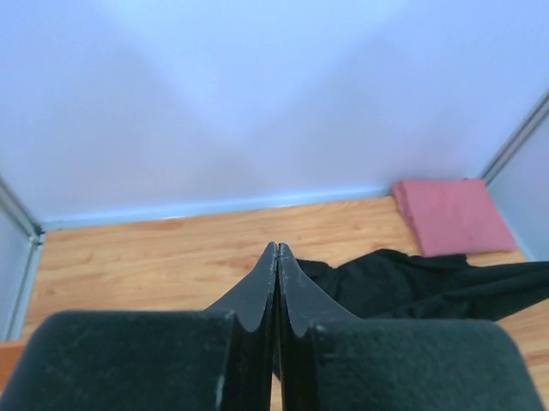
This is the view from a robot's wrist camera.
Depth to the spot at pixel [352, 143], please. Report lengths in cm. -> 76.2
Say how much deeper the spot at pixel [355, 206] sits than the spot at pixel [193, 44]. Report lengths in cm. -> 34.7
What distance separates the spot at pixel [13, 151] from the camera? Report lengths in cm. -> 60.0
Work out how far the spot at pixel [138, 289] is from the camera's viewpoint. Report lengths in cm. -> 67.2
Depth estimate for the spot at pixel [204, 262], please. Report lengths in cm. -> 72.6
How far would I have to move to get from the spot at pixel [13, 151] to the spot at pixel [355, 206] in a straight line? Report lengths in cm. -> 73.8
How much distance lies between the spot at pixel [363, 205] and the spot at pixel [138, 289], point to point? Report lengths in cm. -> 56.8
